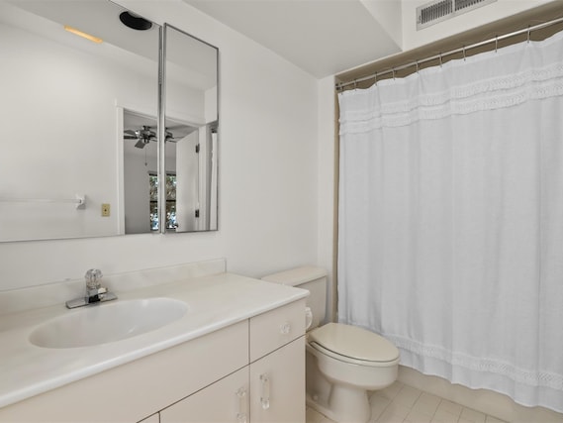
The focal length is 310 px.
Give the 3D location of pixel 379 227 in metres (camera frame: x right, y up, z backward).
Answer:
(0.66, -0.11, -2.10)

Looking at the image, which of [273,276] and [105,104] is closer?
[105,104]

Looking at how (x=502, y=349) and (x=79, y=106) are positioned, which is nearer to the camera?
(x=79, y=106)

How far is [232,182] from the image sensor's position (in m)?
1.75

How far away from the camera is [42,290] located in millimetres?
1082

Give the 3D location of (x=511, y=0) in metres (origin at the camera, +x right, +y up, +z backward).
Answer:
(1.18, 1.09, -1.60)

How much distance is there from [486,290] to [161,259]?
1.71 metres

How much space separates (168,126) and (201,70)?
37 centimetres

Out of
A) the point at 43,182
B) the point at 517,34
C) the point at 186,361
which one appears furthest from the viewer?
the point at 517,34

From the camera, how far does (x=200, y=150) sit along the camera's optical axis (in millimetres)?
1591

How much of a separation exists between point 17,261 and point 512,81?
7.70ft

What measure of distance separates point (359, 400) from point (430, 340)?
1.87 ft

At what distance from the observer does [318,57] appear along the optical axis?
210 cm

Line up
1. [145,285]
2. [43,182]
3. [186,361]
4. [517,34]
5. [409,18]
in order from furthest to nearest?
[409,18] → [517,34] → [145,285] → [43,182] → [186,361]

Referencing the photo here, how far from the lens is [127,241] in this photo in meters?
1.32

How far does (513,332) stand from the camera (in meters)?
1.62

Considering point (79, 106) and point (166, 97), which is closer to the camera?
point (79, 106)

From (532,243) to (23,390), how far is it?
2.02 meters

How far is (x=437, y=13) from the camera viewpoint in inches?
71.9

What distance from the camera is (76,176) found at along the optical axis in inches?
46.6

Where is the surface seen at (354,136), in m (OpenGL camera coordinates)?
(0.52, 0.54, -2.21)

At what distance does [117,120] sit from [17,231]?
0.56 m

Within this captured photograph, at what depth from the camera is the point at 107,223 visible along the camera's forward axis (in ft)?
4.14
